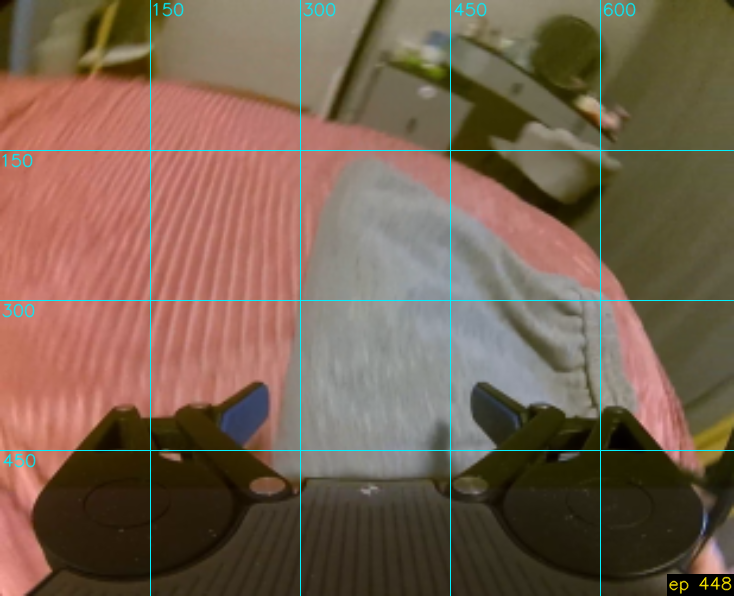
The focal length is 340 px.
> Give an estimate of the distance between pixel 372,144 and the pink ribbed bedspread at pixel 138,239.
14.8 inches.
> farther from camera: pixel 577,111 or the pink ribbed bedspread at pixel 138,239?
Pixel 577,111.
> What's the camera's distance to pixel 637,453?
2.2 inches.
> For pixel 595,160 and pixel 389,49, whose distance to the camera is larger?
Pixel 389,49.
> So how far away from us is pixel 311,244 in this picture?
10.9 inches.
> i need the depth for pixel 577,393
10.8 inches.
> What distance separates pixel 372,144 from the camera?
18.9 inches.
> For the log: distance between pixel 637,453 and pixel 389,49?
69.2 inches.
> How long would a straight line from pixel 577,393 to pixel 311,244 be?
11.1 inches.
